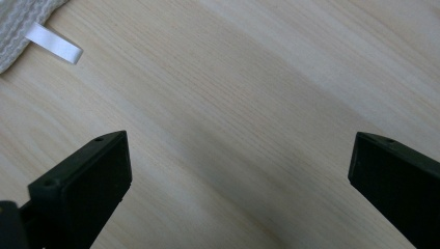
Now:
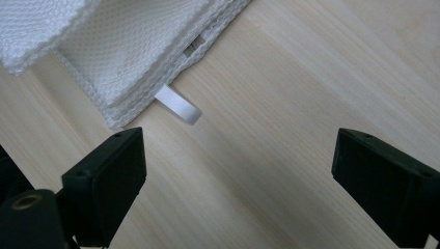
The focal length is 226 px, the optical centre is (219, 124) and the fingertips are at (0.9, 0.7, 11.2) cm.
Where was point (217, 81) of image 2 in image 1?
[95, 15]
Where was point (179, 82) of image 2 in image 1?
[55, 22]
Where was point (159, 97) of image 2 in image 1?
[34, 38]
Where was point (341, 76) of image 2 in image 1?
out of view
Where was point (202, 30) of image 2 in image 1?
out of view
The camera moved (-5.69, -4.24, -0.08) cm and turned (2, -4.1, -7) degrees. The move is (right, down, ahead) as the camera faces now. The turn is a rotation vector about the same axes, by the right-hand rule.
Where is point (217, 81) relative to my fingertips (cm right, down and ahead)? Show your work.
In image 1: (95, 15)
Lens distortion: small
With the camera's turn undone = (95, 15) rotated by (-2, 4.1, 7) degrees = (130, 15)
Disparity in x = 130 − 217 = -87 px
Pixels from centre = 130 − 219 = -89 px
Depth = (focal length × move right − pixels from centre × move ahead) / disparity = (226 × (-5.69) − (-89) × (-0.08)) / (-87) = (-1285.94 − 7.12) / (-87) = -1293.06 / (-87) = 14.9 cm
Right of the camera = (x − centre x) × depth / focal length = (217 − 219) × 14.9 / 226 = -0.1 cm
Down from the camera = (y − centre y) × depth / focal length = (81 − 124) × 14.9 / 226 = -2.8 cm
Offset = (right, down, depth) − fingertips = (-0.1, -2.8, 14.9) − (0.9, 0.7, 11.2) = (-1.0, -3.5, 3.7) cm
Would the fingertips close on that exact spot? no
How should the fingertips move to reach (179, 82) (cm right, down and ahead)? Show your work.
In image 1: (55, 22)
Lens distortion: small
With the camera's turn undone = (55, 22) rotated by (-2, 4.1, 7) degrees = (93, 19)
Disparity in x = 93 − 179 = -86 px
Pixels from centre = 93 − 219 = -126 px
Depth = (focal length × move right − pixels from centre × move ahead) / disparity = (226 × (-5.69) − (-126) × (-0.08)) / (-86) = (-1285.94 − 10.08) / (-86) = -1296.02 / (-86) = 15.1 cm
Right of the camera = (x − centre x) × depth / focal length = (179 − 219) × 15.1 / 226 = -2.7 cm
Down from the camera = (y − centre y) × depth / focal length = (82 − 124) × 15.1 / 226 = -2.8 cm
Offset = (right, down, depth) − fingertips = (-2.7, -2.8, 15.1) − (0.9, 0.7, 11.2) = (-3.6, -3.5, 3.9) cm
Would the fingertips close on that exact spot? no
